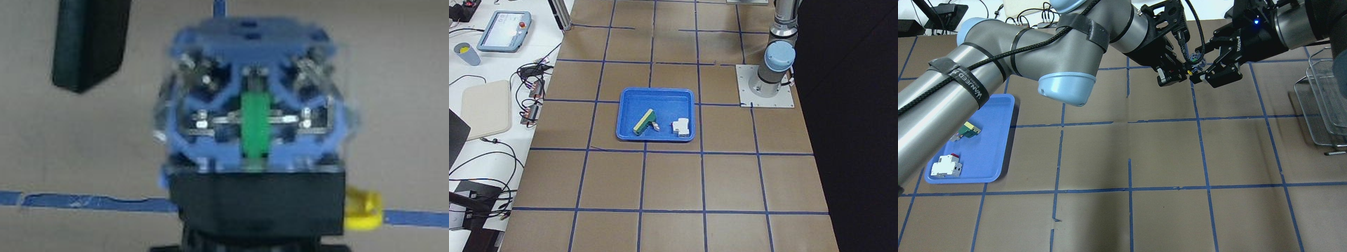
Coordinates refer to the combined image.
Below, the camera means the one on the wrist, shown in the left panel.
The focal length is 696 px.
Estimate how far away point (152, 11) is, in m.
0.567
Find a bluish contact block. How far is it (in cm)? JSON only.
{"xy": [252, 111], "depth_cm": 12.4}
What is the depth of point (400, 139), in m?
0.502
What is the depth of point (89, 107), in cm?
52.8
